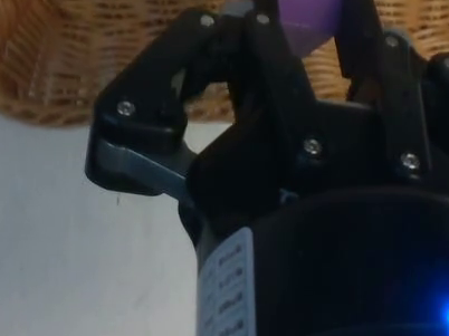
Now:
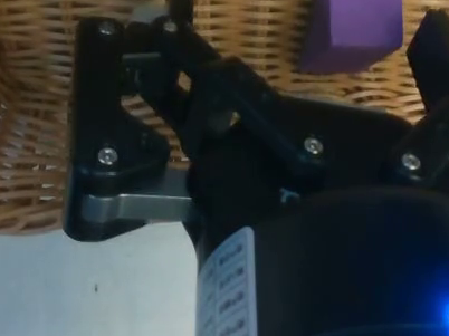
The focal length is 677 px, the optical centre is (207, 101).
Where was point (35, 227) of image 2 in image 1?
[73, 121]
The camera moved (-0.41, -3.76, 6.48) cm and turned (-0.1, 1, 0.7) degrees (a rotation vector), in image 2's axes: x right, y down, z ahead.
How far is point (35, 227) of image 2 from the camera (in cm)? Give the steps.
In image 1: (73, 121)
Lens distortion: small
With the camera's turn undone = (73, 121) rotated by (0.1, -1, -0.7) degrees = (61, 122)
Disparity in y = 122 - 227 = -105 px
Pixels from centre = 122 - 101 = 21 px
Depth = (focal length · move down - pixels from centre · move ahead) / disparity = (677 · (-3.76) - 21 · 6.48) / (-105) = (-2545.52 - 136.08) / (-105) = -2681.6 / (-105) = 25.5 cm
